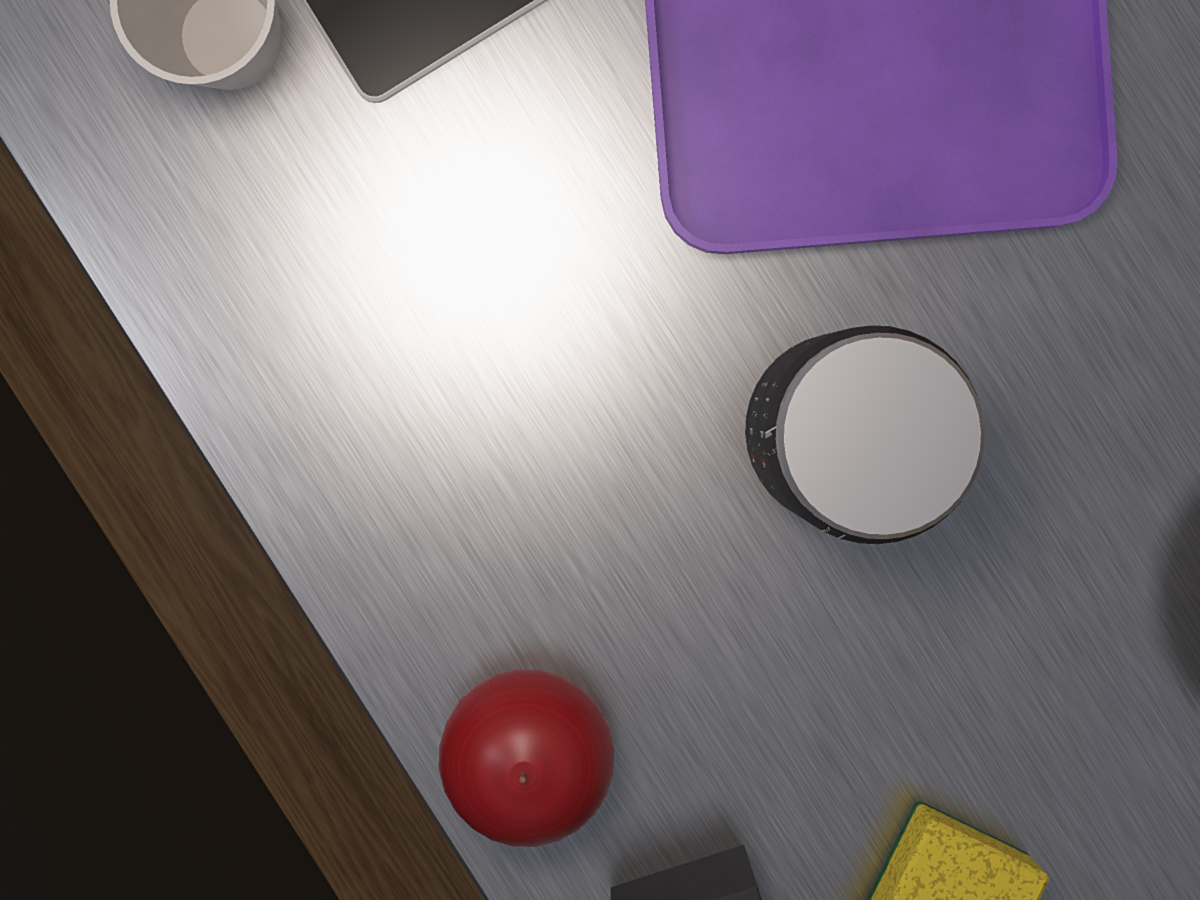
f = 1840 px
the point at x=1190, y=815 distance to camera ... 862 mm
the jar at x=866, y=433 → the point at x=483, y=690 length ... 211 mm
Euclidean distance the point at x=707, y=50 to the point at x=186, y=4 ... 239 mm
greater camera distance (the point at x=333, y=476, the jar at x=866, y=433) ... The point at x=333, y=476
